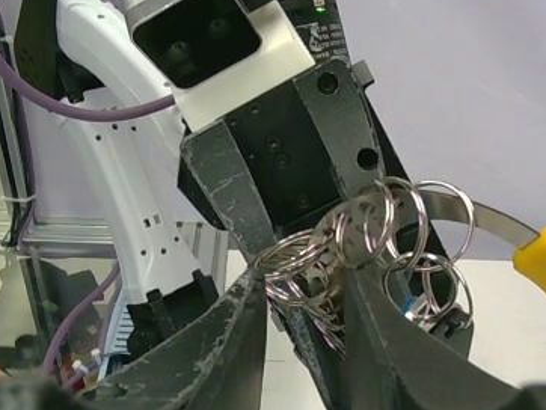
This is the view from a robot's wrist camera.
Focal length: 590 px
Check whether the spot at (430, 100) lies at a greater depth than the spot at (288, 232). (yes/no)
Yes
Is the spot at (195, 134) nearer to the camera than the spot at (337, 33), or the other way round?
The spot at (195, 134)
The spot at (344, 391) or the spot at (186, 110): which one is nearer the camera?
The spot at (344, 391)
